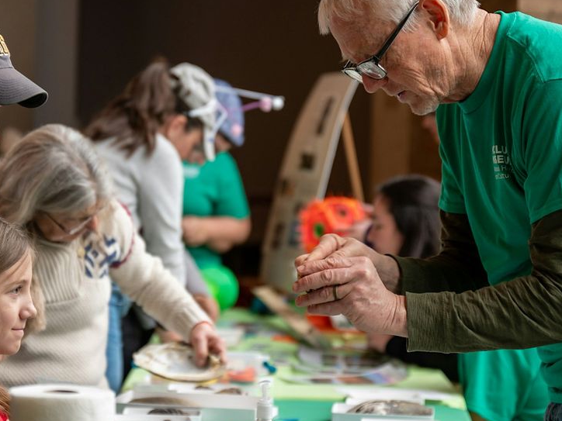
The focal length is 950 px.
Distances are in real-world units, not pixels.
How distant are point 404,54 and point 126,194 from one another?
82.5 inches

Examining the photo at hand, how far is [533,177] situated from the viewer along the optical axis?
151 cm

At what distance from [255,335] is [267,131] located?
3.15 m

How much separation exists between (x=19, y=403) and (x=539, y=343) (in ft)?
2.85

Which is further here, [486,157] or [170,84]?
[170,84]

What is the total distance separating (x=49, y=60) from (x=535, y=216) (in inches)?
220

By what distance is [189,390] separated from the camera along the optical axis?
8.35 feet

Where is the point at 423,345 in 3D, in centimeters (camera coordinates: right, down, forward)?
(23, 22, 155)

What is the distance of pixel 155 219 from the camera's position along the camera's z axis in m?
3.56

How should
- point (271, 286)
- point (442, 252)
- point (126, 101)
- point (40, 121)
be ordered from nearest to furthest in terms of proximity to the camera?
point (442, 252)
point (126, 101)
point (271, 286)
point (40, 121)

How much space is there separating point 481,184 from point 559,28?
1.00 ft

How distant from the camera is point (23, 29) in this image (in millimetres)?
6200

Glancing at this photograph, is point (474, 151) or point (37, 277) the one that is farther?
point (37, 277)

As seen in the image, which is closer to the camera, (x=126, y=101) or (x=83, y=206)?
(x=83, y=206)

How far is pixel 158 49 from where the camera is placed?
6831 millimetres

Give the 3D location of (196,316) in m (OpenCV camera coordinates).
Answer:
(-0.26, 0.32, 2.88)

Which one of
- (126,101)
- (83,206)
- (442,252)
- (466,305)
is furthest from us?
(126,101)

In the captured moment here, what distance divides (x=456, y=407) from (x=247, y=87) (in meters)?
4.55

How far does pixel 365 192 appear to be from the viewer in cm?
661

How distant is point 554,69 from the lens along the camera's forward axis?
4.95ft

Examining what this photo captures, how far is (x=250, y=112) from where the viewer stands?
6913 millimetres

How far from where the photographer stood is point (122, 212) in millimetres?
2875

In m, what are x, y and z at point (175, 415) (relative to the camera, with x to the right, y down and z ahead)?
(-0.25, 0.48, 2.21)
